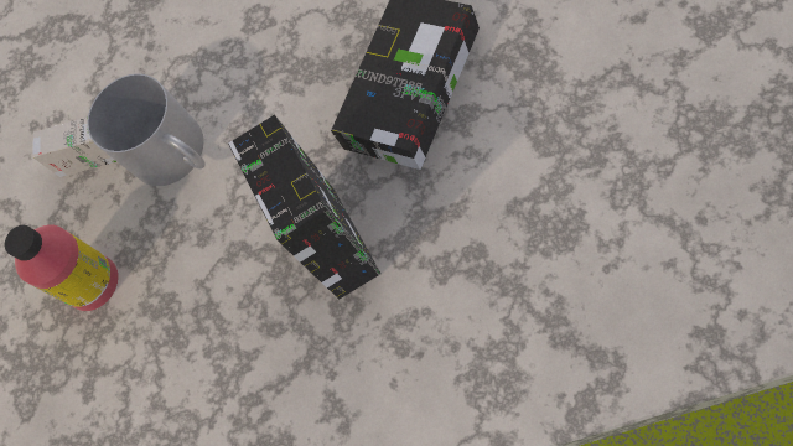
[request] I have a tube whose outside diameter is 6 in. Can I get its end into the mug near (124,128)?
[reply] no
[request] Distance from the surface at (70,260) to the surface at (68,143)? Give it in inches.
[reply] 6
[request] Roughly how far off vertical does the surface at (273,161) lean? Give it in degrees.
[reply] 90
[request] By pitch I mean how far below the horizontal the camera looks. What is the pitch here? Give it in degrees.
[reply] 63
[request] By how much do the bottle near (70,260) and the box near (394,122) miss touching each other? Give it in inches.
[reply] 10
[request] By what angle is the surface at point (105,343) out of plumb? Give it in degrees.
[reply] 90
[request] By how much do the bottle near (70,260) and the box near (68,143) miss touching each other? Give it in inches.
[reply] 4
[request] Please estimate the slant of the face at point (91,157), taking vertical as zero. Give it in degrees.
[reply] 0
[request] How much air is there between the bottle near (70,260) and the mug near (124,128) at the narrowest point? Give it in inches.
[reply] 3
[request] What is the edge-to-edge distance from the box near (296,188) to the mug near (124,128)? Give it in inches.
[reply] 4
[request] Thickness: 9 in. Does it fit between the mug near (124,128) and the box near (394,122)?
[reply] no
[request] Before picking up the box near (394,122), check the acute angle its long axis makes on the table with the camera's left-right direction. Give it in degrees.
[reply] 67
